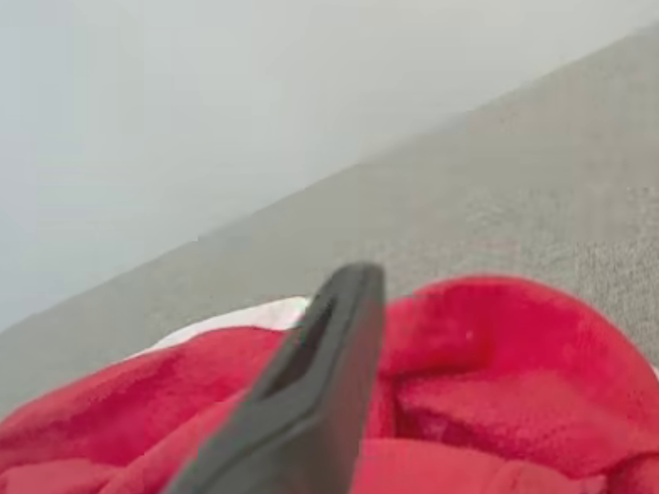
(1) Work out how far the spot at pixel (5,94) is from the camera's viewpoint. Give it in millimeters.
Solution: 734 millimeters
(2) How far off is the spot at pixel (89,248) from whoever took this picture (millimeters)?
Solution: 813 millimeters
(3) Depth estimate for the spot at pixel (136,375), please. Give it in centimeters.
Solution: 28.7 centimeters
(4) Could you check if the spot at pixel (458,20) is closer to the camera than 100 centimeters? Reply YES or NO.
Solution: YES
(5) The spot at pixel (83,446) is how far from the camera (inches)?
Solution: 11.6 inches
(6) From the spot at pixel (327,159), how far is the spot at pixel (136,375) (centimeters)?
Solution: 41.8 centimeters
